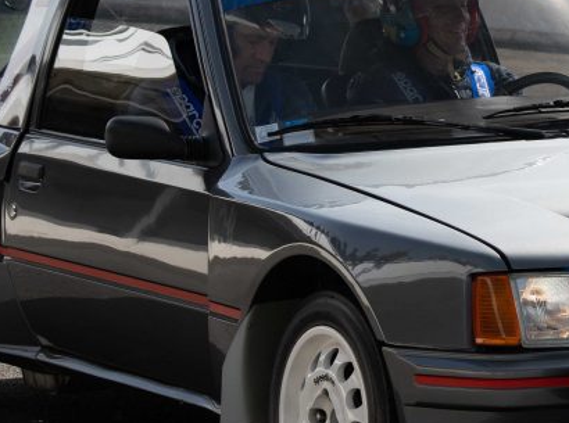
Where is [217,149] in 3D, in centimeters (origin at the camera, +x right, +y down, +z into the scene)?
(-17, -16, 551)

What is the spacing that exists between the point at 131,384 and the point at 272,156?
2.65 feet

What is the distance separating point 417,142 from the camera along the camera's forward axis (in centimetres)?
544

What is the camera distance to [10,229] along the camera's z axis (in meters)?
6.24

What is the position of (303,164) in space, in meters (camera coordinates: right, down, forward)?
(0.05, -0.11, 5.31)

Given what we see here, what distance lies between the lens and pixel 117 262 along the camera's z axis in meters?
5.76

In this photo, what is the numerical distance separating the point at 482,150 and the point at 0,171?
1.57 metres

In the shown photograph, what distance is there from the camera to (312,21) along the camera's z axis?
5.69 metres

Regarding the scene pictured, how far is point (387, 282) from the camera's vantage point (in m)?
4.75

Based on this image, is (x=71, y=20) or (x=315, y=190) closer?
(x=315, y=190)

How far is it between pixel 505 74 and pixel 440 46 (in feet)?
0.70

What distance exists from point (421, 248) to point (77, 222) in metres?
1.49

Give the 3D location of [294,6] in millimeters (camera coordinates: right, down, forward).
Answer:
(26, -534, 5727)

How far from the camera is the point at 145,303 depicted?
5.67 m

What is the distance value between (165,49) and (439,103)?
0.79m

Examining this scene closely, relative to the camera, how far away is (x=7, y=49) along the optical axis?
6.58 m

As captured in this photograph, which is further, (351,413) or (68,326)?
(68,326)

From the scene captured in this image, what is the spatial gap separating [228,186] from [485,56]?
91 cm

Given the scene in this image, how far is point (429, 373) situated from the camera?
4.65m

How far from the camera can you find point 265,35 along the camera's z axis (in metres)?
5.67
